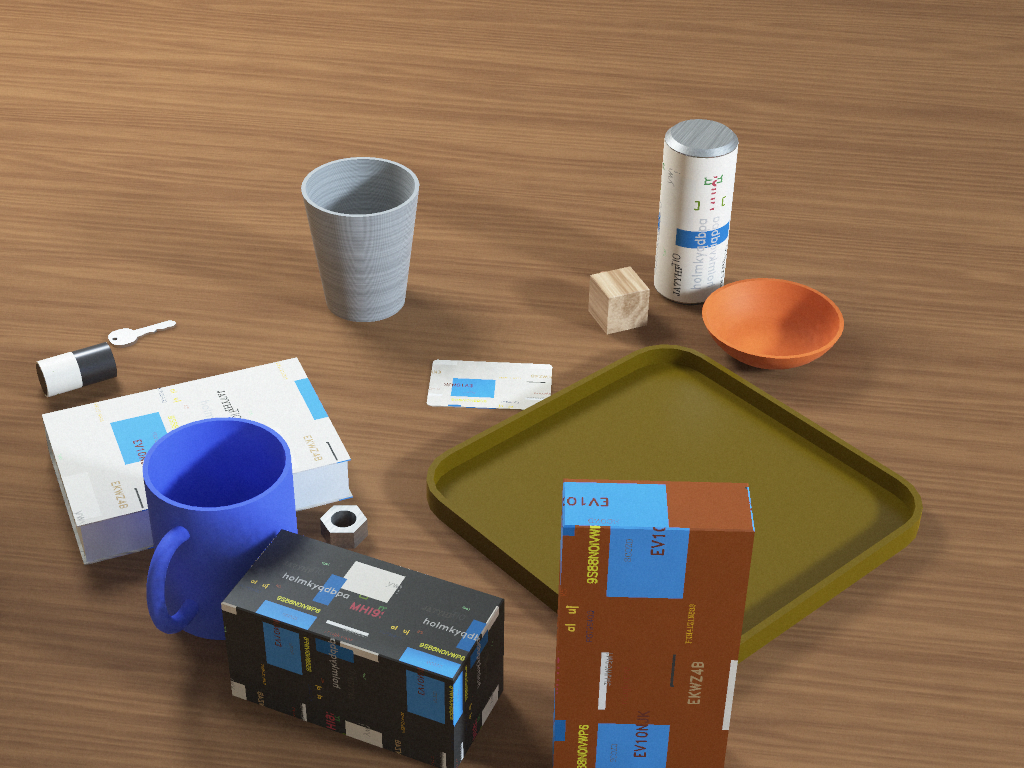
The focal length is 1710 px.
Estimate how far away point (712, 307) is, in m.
1.250
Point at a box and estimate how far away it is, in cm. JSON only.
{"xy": [649, 621], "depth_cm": 84.8}
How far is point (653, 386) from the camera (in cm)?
120.5
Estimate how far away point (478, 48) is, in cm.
163.9
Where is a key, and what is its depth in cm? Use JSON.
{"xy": [132, 336], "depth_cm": 124.6}
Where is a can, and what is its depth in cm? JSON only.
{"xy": [694, 210], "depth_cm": 123.8}
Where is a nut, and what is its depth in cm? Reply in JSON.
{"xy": [344, 526], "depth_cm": 108.7}
